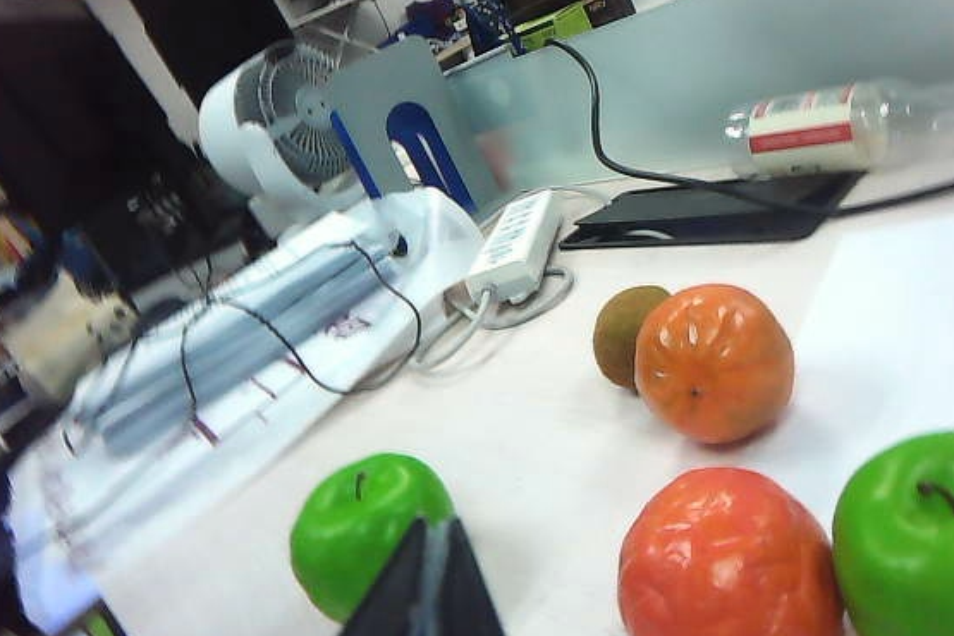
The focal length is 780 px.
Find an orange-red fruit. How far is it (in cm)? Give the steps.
Pixel: (731, 561)
Opposite edges: (621, 553), (829, 553)
Span in the image = 829 - 621 = 208 px
Physical span ~ 7.0 cm
Distance = focal length * physical span / span in the image = 780 * 7.0 / 208 = 26.2 cm
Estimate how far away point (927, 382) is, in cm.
37.3
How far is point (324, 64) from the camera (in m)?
1.089
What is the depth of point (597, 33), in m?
0.777
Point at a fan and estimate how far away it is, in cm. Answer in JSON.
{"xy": [284, 124], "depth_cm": 103.8}
